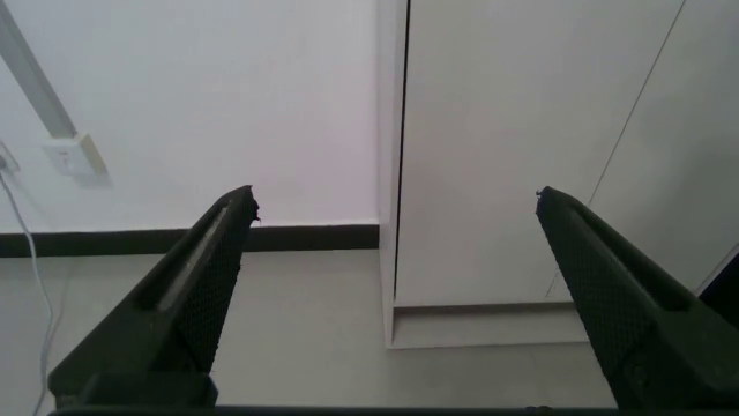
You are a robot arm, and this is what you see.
The z-distance from the camera to the spot at pixel x=333, y=75 is 50.9 centimetres.
Weighing the spot at pixel x=269, y=318 against the spot at pixel x=463, y=124 for camera distance, the nearer is the spot at pixel x=463, y=124.
The camera sees the spot at pixel x=133, y=31 at a depth of 47.1 centimetres.
A string stretched from the spot at pixel x=269, y=318 to the spot at pixel x=470, y=267 would measure 33.5 centimetres.
In the comparison between the spot at pixel x=470, y=267 and the spot at pixel x=495, y=95, the closer to the camera is the spot at pixel x=495, y=95.
